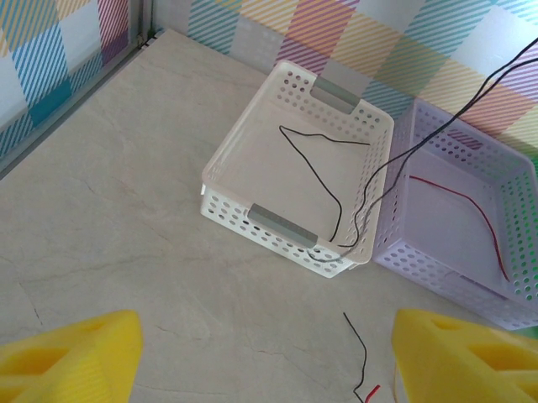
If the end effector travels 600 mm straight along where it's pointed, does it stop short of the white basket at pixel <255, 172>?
no
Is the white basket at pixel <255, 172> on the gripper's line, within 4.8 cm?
no
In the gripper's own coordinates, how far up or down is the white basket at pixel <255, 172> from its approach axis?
100 mm down
